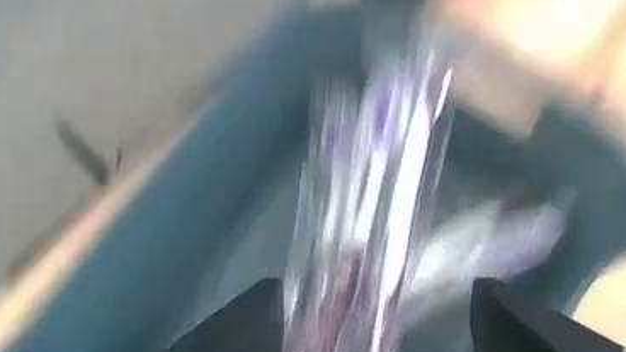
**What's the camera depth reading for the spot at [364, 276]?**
21.7 cm

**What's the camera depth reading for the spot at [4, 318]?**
24.7 cm

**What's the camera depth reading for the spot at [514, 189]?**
22.0 cm

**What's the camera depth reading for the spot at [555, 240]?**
20.1 cm

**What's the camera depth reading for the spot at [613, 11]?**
25.9 cm

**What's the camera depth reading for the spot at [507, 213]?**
21.7 cm

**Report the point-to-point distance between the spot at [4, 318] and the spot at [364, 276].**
16.2 cm

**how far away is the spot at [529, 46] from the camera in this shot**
25.8 cm

